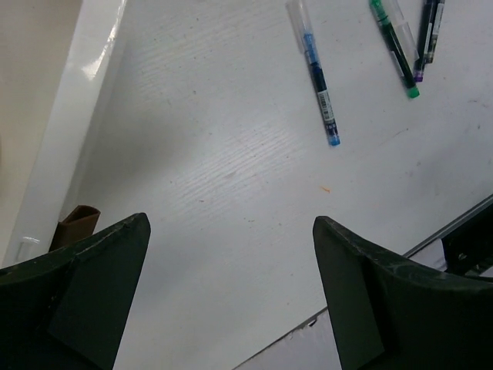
How distant is the blue pen at <303, 19> from the gripper fingertips?
Answer: 8.9 inches
By how much, and which way, is the black pen at <427, 34> off to the side of the gripper?
Answer: right by 7.9 inches
how far is the black pen at <427, 34> in front of gripper along the direction its pointing
Answer: 9.6 inches
